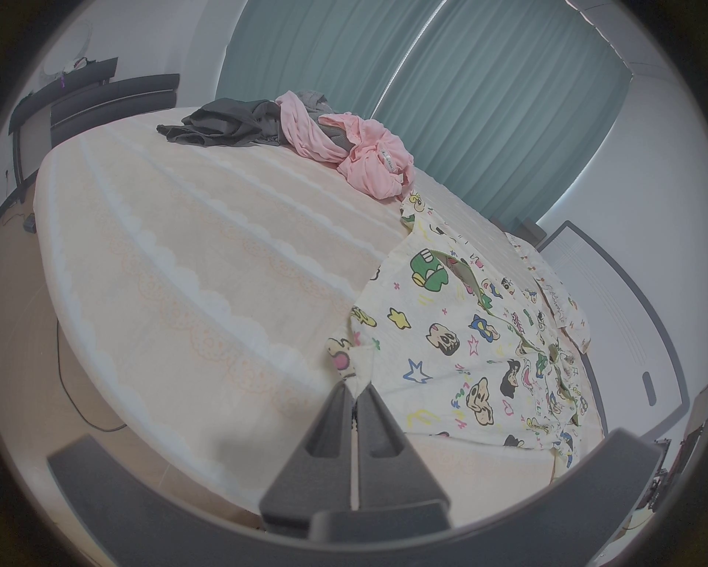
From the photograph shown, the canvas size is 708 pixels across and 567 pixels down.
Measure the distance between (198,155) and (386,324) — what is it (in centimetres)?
33.8

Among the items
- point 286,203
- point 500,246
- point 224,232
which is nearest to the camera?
point 224,232

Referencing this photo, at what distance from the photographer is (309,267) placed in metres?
0.159

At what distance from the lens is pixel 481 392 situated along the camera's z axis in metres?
0.130

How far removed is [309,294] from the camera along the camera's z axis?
5.57 inches

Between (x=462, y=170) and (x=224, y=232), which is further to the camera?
(x=462, y=170)

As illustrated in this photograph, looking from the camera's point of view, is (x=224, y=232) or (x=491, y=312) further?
(x=491, y=312)

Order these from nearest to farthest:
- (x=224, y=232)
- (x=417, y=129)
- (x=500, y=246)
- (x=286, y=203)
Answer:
(x=224, y=232) → (x=286, y=203) → (x=500, y=246) → (x=417, y=129)

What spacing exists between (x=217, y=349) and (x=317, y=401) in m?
0.063

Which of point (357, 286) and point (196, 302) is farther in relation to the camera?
point (357, 286)

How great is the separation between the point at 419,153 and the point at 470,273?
1.453m

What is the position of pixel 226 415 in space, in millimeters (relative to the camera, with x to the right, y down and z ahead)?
(-63, 66, 72)

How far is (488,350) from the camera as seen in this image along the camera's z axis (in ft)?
0.581

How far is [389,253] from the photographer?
21.4 cm

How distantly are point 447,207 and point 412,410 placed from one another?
709 millimetres

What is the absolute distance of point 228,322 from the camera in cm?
10.2

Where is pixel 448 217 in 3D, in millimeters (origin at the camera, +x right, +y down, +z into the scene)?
(291, -200, 523)

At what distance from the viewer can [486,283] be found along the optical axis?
306 millimetres

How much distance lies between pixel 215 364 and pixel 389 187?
35.3 centimetres

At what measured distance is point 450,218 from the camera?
51.9 centimetres

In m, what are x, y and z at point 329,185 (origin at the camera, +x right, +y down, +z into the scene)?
(-0.039, -0.162, 0.294)

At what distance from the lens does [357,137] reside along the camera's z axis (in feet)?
1.032

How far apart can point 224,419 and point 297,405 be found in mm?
39
